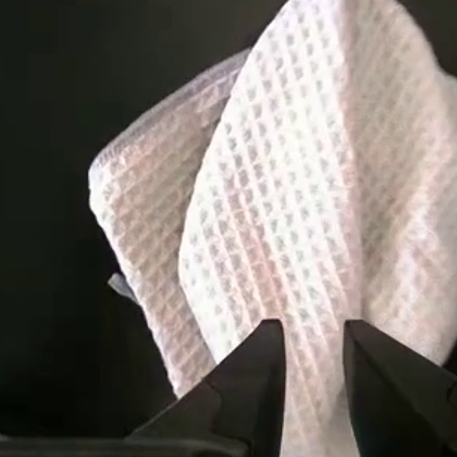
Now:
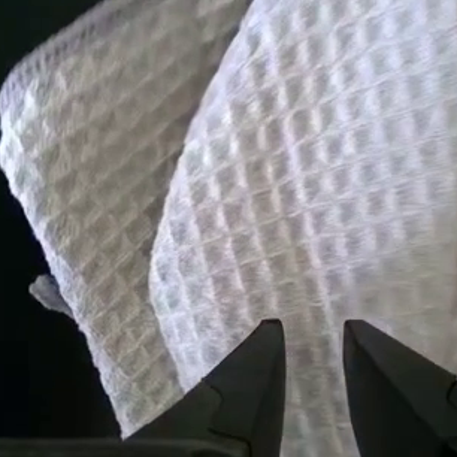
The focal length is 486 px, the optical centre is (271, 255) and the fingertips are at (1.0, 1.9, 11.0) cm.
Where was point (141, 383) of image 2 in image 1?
[178, 338]
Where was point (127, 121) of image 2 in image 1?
[159, 179]
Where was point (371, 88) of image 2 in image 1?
[295, 148]
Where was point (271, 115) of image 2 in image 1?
[240, 168]
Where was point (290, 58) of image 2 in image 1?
[249, 135]
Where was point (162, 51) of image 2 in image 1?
[177, 137]
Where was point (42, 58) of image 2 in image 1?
[112, 149]
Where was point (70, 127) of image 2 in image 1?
[129, 185]
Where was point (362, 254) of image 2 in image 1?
[300, 244]
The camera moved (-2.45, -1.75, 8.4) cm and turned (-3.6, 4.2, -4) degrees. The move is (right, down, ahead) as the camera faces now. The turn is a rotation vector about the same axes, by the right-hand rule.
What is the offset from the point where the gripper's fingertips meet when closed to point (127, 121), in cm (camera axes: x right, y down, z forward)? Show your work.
Match in image 1: (159, 179)
Lens distortion: small, but the shift is too small to rely on once the turn is undone
Depth by eye ≈ 12.0 cm
Right of the camera = (x − centre x) × depth / focal length = (127 − 271) × 12.0 / 486 = -3.6 cm
Down from the camera = (y − centre y) × depth / focal length = (121 − 255) × 12.0 / 486 = -3.3 cm
From the fingertips = (right, down, depth) − fingertips = (-3.6, -3.3, 12.0) − (1.0, 1.9, 11.0) = (-4.6, -5.2, 1.0) cm
Would closing now pinch that exact spot? no
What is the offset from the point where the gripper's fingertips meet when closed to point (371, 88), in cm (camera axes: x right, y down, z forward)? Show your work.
Match in image 1: (295, 148)
Lens distortion: small
With the camera's turn undone = (295, 148) rotated by (3.6, -4.2, 4) degrees = (268, 116)
Shift in x = 268 − 371 = -103 px
Pixels from centre = 268 − 271 = -3 px
Depth = (focal length × move right − pixels from centre × move ahead) / shift = (486 × (-2.45) − (-3) × 8.4) / (-103) = (-1190.7 − (-25.2)) / (-103) = -1165.5 / (-103) = 11.3 cm
Right of the camera = (x − centre x) × depth / focal length = (371 − 271) × 11.3 / 486 = 2.3 cm
Down from the camera = (y − centre y) × depth / focal length = (88 − 255) × 11.3 / 486 = -3.9 cm
From the fingertips = (right, down, depth) − fingertips = (2.3, -3.9, 11.3) − (1.0, 1.9, 11.0) = (1.3, -5.8, 0.3) cm
Would closing now pinch that exact spot? no
